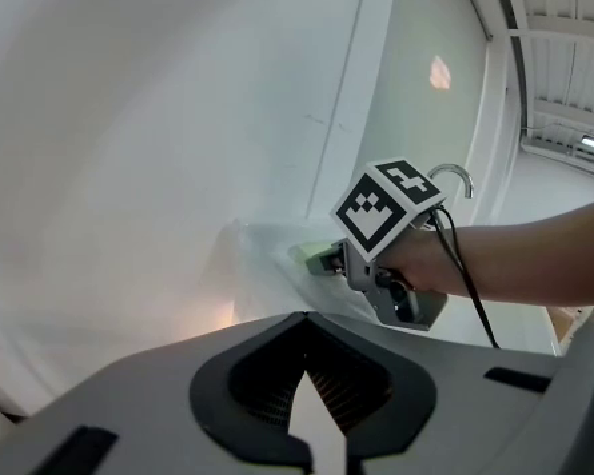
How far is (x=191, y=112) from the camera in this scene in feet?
0.73

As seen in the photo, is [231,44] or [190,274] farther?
[190,274]

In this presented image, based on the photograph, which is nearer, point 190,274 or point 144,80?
point 144,80

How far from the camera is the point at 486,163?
1.20 metres

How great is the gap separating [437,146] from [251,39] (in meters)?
1.09

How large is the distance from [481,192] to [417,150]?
110.6 centimetres

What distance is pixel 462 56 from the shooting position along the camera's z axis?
717mm

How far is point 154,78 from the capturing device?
17.8 centimetres

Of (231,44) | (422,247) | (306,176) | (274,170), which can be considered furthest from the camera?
(306,176)

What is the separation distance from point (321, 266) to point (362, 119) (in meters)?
0.33

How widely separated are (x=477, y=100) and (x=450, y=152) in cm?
71.9

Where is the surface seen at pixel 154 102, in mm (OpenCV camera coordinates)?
(-189, -169, 193)

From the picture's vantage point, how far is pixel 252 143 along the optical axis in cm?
28.8

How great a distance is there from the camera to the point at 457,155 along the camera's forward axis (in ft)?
3.65

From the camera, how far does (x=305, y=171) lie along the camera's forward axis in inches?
14.15

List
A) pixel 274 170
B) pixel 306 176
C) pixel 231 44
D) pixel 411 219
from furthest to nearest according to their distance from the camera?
pixel 306 176
pixel 274 170
pixel 231 44
pixel 411 219

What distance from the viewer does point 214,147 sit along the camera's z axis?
0.861 feet

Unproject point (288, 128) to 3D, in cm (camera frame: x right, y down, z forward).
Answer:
(-1.4, -18.2, 30.5)

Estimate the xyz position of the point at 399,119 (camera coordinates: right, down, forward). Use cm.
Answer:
(39.6, -44.5, 63.3)

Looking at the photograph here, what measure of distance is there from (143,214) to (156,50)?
0.23m

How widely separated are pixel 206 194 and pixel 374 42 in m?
0.46

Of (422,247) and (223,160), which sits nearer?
(422,247)

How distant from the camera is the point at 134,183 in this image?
0.747ft
